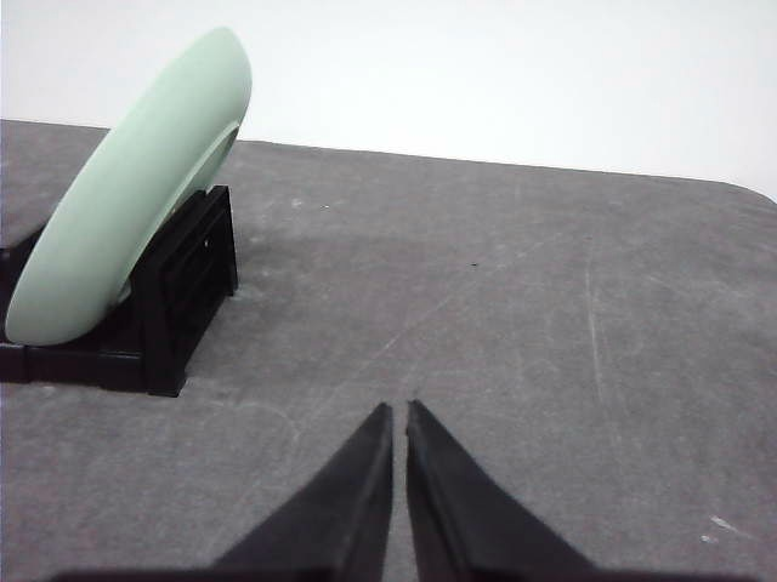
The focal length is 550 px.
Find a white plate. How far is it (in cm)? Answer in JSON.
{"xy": [165, 150], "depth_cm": 22.7}
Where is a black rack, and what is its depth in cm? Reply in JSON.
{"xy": [141, 346], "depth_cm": 28.9}
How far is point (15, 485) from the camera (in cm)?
25.6
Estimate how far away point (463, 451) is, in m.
0.100
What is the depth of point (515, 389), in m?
0.315
